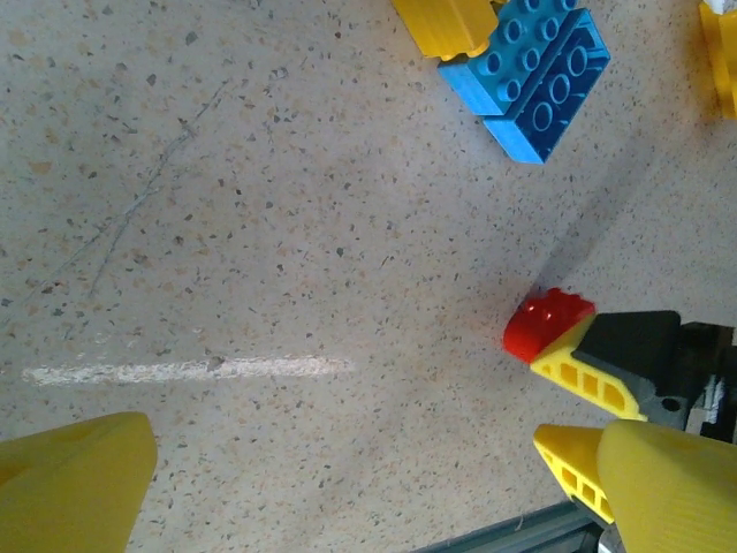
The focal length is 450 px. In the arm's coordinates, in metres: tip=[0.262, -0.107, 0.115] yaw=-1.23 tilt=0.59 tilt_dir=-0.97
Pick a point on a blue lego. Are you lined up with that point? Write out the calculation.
Blue lego: pixel (536, 69)
Spot straight below the gripper: (231, 290)
Offset right in the picture ≈ 0.138 m
Offset up in the picture ≈ 0.086 m
Picture right, in the arm's axes = (cos(yaw), sin(yaw)) = (cos(-1.23), sin(-1.23)) = (0.334, -0.942)
Picture up, in the arm's axes = (-sin(yaw), cos(yaw)) = (0.942, 0.334)
Move = offset right × picture right + offset up × picture up = 0.138 × (0.334, -0.942) + 0.086 × (0.942, 0.334) = (0.127, -0.101) m
New position = tip + move = (0.262, -0.107) + (0.127, -0.101) = (0.389, -0.208) m
Distance to move = √(0.127² + (-0.101)²) = 0.162 m
Lined up (within 0.02 m)? 0.162 ≥ 0.02, so no
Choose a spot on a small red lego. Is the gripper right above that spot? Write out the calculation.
Small red lego: pixel (547, 323)
Spot straight below the gripper: (231, 290)
Offset right in the picture ≈ 0.169 m
Offset up in the picture ≈ -0.046 m
Picture right, in the arm's axes = (cos(yaw), sin(yaw)) = (cos(-1.23), sin(-1.23)) = (0.334, -0.942)
Picture up, in the arm's axes = (-sin(yaw), cos(yaw)) = (0.942, 0.334)
Move = offset right × picture right + offset up × picture up = 0.169 × (0.334, -0.942) + (-0.046) × (0.942, 0.334) = (0.013, -0.175) m
New position = tip + move = (0.262, -0.107) + (0.013, -0.175) = (0.275, -0.282) m
Distance to move = √(0.013² + (-0.175)²) = 0.175 m
Lined up (within 0.02 m)? 0.175 ≥ 0.02, so no
